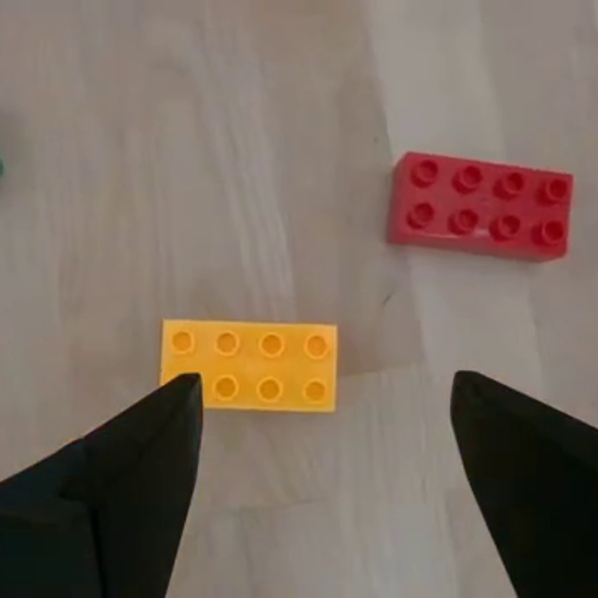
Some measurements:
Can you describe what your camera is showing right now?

Two toy building bricks, one yellow-orange and one red, lie on a pale wooden surface with dark gripper fingers reaching in from the lower corners and a bit of something green at the left edge.

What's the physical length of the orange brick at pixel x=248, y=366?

~6 centimeters

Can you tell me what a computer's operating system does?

It manages the computer's hardware and lets other programs run on it.

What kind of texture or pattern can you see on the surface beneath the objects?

It has a pale wood grain with visible board seams.

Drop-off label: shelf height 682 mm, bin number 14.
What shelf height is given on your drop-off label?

682 mm

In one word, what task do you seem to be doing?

Grasping

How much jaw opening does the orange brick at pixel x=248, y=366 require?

~3 centimeters

